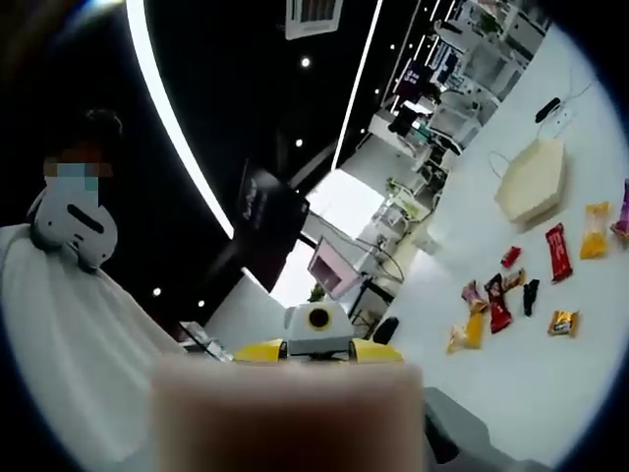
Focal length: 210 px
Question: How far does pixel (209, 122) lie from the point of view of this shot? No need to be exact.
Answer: about 6 ft

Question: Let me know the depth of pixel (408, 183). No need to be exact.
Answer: about 11 ft

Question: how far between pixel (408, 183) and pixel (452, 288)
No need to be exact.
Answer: about 12 ft

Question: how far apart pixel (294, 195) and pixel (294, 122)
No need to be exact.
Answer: about 11 ft

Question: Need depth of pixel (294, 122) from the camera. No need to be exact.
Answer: about 10 ft

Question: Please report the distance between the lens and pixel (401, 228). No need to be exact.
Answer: about 15 ft

